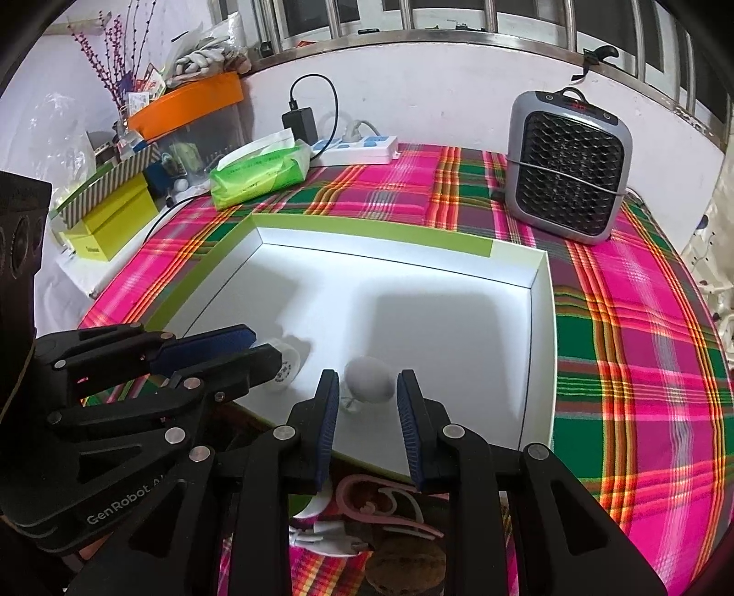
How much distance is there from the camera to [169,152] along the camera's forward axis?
42.0cm

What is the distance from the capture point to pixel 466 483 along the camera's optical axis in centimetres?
5.6

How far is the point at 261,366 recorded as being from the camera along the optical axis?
121mm

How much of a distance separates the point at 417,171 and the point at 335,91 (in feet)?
0.755

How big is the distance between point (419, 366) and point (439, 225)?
0.145m

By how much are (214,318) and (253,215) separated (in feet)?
0.323

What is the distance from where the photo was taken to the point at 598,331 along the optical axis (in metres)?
0.148

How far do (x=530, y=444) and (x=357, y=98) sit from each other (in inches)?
22.07

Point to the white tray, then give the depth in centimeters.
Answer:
(542, 330), 13.5 centimeters

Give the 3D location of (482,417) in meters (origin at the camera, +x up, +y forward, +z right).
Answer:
(-0.056, 0.128, 0.060)

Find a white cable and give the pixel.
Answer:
[321,541]

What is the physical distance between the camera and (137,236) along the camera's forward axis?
366 millimetres

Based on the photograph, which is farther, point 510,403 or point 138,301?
point 138,301

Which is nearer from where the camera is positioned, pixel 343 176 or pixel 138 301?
pixel 138 301

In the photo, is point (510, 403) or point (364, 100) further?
point (364, 100)

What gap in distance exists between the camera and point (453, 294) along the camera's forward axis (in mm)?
184

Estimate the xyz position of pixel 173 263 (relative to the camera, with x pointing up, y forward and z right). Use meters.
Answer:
(0.051, 0.269, -0.222)

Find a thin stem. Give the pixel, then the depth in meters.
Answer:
(348, 403), 0.142 meters

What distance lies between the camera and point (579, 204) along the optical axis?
0.596ft

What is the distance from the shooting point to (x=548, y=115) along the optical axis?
15.0 centimetres
